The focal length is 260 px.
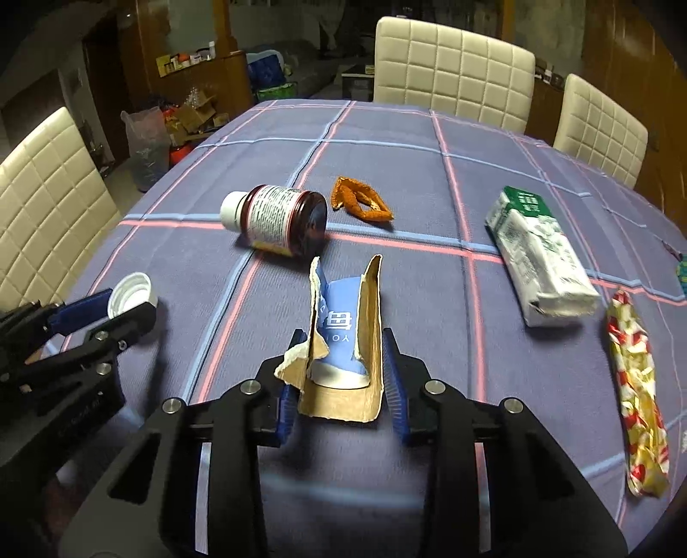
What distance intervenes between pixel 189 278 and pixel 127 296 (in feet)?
0.17

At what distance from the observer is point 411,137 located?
313mm

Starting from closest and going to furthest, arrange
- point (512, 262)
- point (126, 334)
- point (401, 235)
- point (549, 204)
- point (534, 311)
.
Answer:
point (126, 334), point (534, 311), point (512, 262), point (401, 235), point (549, 204)

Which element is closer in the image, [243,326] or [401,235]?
[243,326]

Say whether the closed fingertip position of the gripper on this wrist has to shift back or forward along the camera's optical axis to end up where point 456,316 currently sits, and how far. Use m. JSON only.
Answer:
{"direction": "forward", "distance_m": 0.022}

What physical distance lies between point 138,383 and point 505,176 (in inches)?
15.90

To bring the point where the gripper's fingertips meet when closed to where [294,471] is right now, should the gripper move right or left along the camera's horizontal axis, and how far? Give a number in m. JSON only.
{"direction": "left", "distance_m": 0.024}

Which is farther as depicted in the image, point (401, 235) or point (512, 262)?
point (401, 235)

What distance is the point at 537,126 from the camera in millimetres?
465

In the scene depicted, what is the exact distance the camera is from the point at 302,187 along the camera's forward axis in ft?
0.77

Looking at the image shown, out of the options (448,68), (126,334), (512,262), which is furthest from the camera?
(448,68)

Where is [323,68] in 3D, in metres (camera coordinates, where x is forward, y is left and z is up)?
(3.102, 0.295, 3.120)

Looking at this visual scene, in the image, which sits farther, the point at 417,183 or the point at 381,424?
the point at 417,183

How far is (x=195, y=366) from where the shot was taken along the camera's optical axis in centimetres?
13.1

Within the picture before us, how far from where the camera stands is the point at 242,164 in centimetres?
27.1

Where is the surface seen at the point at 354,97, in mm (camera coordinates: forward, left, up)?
(2644, -130, 2125)

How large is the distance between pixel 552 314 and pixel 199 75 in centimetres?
253.1

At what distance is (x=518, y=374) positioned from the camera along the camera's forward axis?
12.5 centimetres

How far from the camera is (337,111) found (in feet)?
1.25

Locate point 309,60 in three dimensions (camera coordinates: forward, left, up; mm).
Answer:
(3617, 604, 3902)

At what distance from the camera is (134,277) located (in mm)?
143

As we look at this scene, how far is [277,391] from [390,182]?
0.706 feet

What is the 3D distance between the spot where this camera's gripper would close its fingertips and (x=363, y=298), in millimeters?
28

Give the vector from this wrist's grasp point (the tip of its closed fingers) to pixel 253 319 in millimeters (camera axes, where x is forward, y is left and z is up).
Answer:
(23, 55, 10)

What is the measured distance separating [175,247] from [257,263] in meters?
0.09

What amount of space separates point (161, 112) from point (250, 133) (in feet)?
6.74

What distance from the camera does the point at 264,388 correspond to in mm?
77
